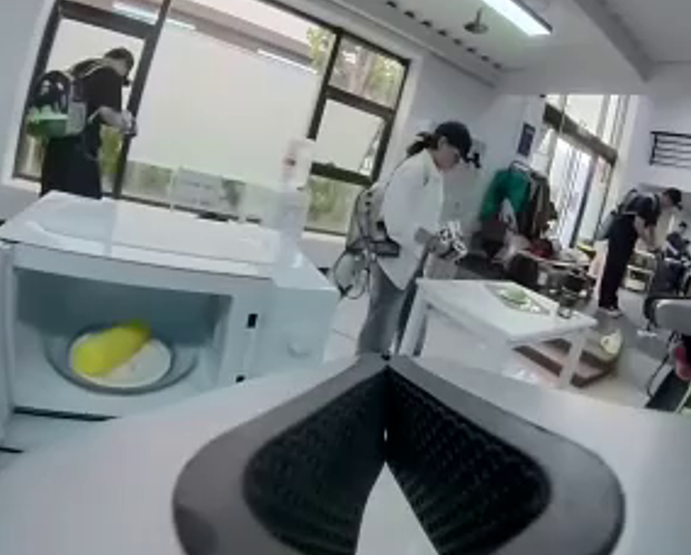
Do you see a plate anywhere? Reply YES or NO. YES
